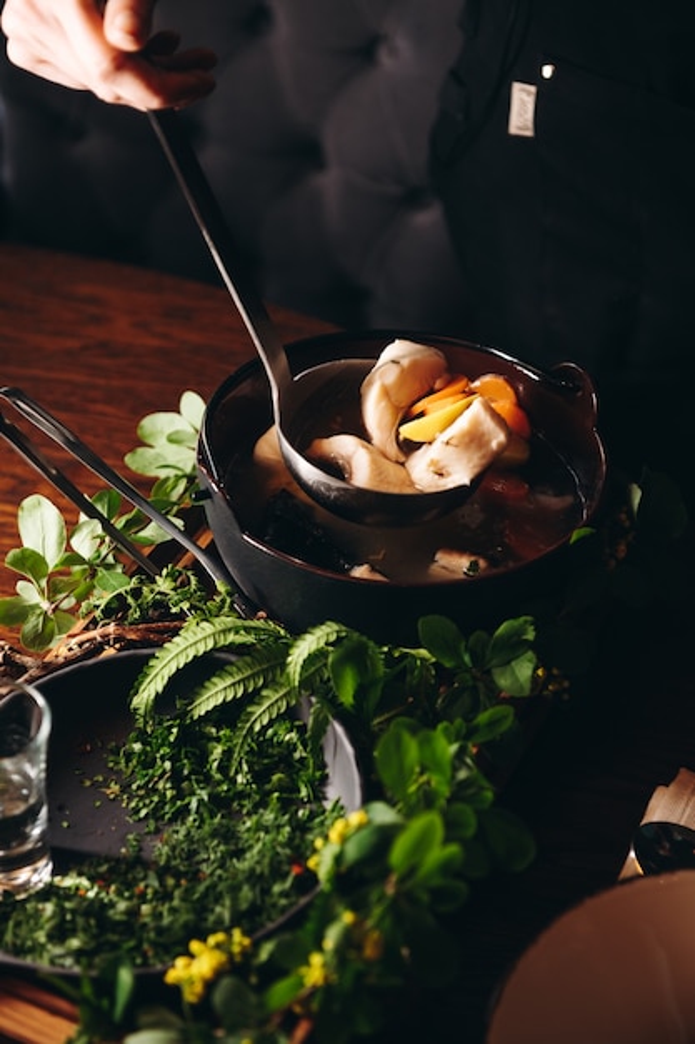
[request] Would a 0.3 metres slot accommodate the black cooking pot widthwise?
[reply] yes
